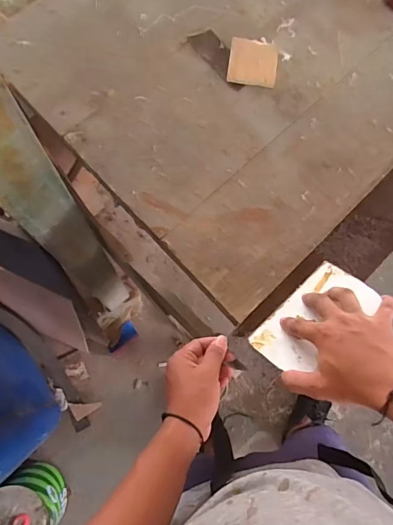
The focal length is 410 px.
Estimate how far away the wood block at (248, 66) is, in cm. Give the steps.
Edges: (228, 59), (277, 66)
Actual span ≈ 7.2 cm
Apparent span = √((277 - 228)² + (66 - 59)²) = 49 px
Distance from the camera = focal length · actual span / apparent span = 410 · 7.2 / 49 = 60.2 cm
